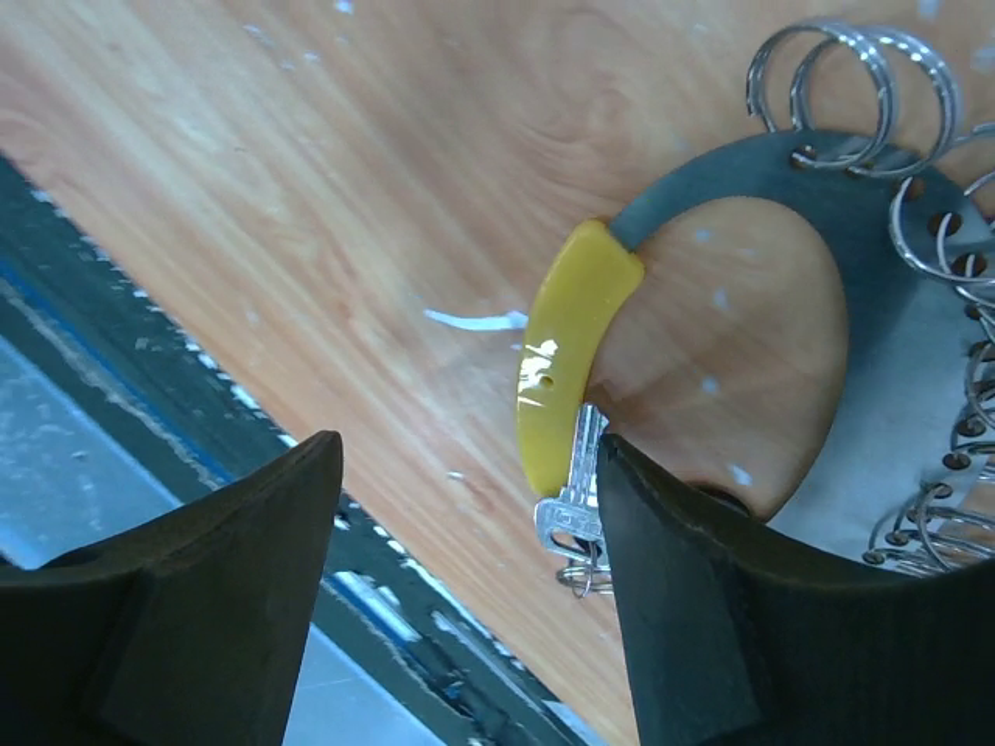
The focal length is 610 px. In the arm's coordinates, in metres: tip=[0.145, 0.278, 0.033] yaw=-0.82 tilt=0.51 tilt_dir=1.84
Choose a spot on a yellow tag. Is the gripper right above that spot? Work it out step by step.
Yellow tag: pixel (593, 278)
Where the gripper would land: (502, 401)
Error right in the picture ~ 0.023 m
Error up in the picture ~ 0.045 m
Picture right, in the arm's axes = (cos(yaw), sin(yaw)) = (cos(-0.82), sin(-0.82)) = (0.682, -0.731)
Picture up, in the arm's axes = (-sin(yaw), cos(yaw)) = (0.731, 0.682)
Move = error right * picture right + error up * picture up = 0.023 * (0.682, -0.731) + 0.045 * (0.731, 0.682) = (0.049, 0.014) m
Target = tip + move = (0.145, 0.278) + (0.049, 0.014) = (0.194, 0.292) m
Distance to move = sqrt(0.049**2 + 0.014**2) = 0.051 m
Lined up (within 0.02 m)? 0.051 >= 0.02, so no
